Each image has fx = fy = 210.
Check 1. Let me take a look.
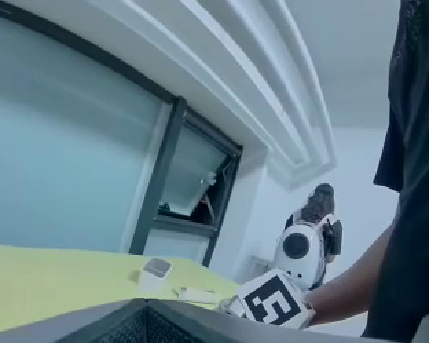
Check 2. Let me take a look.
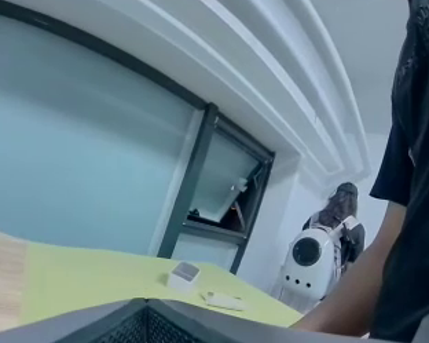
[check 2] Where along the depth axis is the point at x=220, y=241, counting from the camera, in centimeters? Maybe 194.5 cm.
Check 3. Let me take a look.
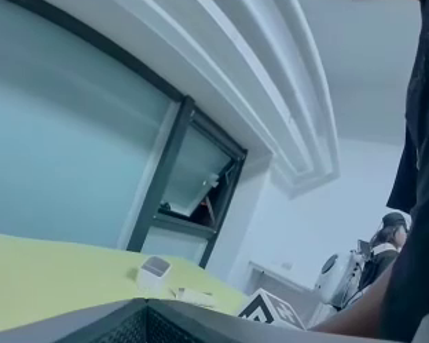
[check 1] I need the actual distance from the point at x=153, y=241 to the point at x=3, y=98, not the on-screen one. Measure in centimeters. About 139.7 cm, straight-line.
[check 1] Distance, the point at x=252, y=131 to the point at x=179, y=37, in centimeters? Somewhere around 96.5 cm.
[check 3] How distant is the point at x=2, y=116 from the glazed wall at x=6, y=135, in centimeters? Roughly 9.6 cm.
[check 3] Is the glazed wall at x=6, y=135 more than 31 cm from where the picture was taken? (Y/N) Y
